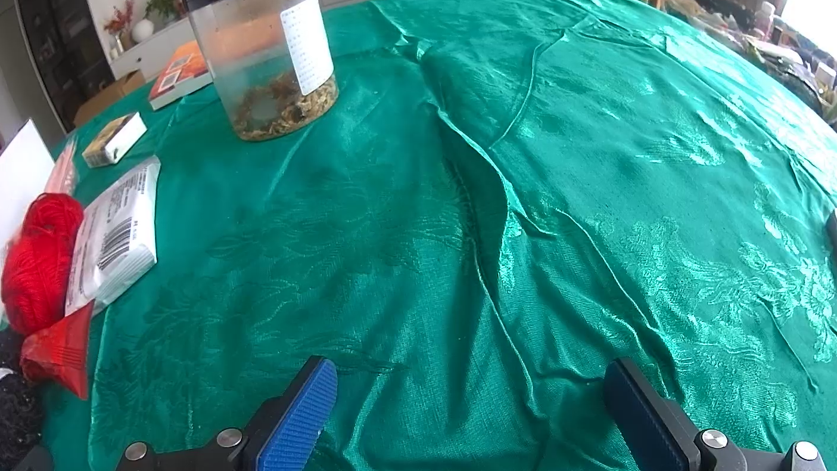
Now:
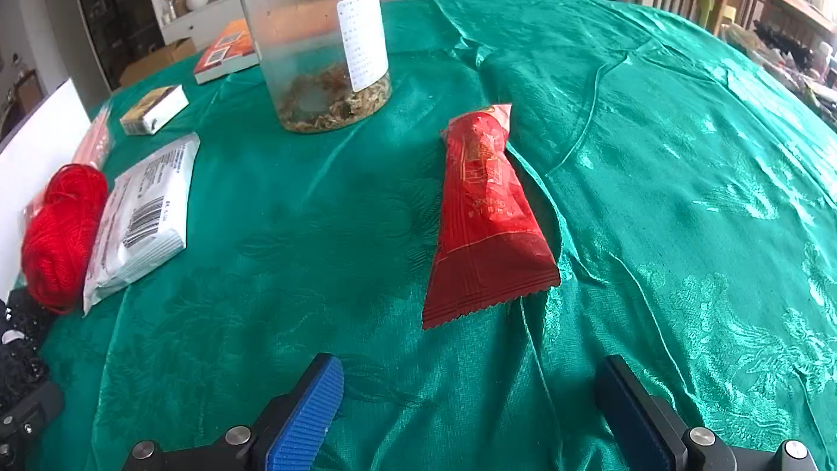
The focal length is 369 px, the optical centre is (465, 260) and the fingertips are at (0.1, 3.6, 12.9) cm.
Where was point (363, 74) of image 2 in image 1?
[310, 78]
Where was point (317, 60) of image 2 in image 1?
[266, 70]
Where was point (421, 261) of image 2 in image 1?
[379, 238]
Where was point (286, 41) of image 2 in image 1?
[236, 56]
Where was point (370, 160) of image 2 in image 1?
[324, 156]
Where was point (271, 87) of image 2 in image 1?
[225, 101]
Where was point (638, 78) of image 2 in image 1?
[575, 52]
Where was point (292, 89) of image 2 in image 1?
[245, 100]
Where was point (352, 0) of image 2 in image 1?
[294, 9]
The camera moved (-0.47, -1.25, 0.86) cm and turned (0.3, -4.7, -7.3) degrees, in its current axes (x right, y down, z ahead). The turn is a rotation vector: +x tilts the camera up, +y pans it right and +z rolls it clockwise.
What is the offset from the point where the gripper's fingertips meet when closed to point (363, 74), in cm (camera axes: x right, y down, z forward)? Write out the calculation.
Match in image 1: (310, 78)
Lens distortion: too large to triangulate
Depth ≈ 19.1 cm
Right of the camera ≈ -6.0 cm
Down from the camera ≈ -10.9 cm
From the fingertips = (right, down, depth) - fingertips = (-6.0, -10.9, 19.1) - (0.1, 3.6, 12.9) = (-6.1, -14.5, 6.2) cm
Would closing now pinch that exact spot? no
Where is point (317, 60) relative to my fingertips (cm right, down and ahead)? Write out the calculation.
Match in image 1: (266, 70)
Lens distortion: too large to triangulate
Depth ≈ 17.0 cm
Right of the camera ≈ -8.2 cm
Down from the camera ≈ -11.0 cm
From the fingertips = (right, down, depth) - fingertips = (-8.2, -11.0, 17.0) - (0.1, 3.6, 12.9) = (-8.3, -14.6, 4.1) cm
Would closing now pinch that exact spot? no
